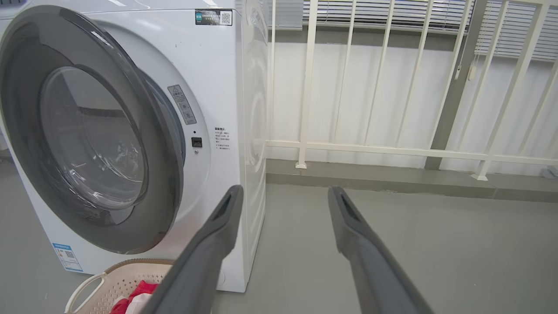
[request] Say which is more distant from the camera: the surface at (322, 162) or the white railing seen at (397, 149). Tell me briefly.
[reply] The surface at (322, 162) is the farther one.
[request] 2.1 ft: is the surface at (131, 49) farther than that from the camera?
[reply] no
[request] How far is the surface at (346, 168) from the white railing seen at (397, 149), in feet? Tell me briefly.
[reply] approx 1.0 ft
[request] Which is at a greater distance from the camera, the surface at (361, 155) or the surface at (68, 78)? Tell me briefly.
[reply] My answer is the surface at (361, 155).
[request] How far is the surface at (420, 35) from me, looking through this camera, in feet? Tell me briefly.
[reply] About 3.5 ft from the camera.
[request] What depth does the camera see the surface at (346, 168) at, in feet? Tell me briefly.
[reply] The depth is 4.4 ft.
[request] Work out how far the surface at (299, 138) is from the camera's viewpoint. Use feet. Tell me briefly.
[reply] Estimated at 4.3 ft.
